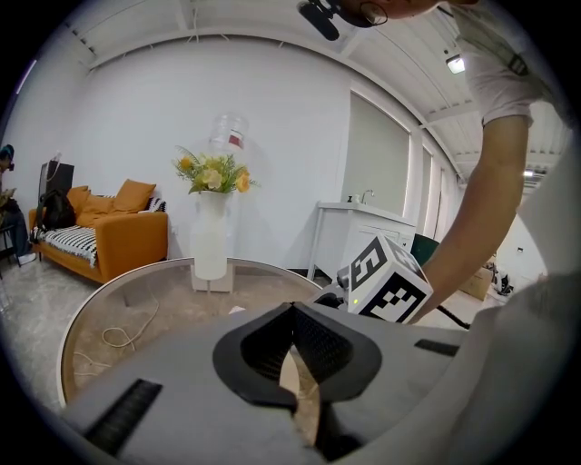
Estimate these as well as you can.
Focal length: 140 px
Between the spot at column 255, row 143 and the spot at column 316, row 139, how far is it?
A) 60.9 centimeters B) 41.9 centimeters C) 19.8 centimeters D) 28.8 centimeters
A

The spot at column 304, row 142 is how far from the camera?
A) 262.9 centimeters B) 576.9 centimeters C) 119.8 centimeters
C

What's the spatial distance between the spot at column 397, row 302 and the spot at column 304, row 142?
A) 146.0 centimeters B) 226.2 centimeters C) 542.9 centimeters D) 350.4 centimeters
A

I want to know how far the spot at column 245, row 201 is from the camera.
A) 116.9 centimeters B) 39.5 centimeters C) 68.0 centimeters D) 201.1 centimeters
A

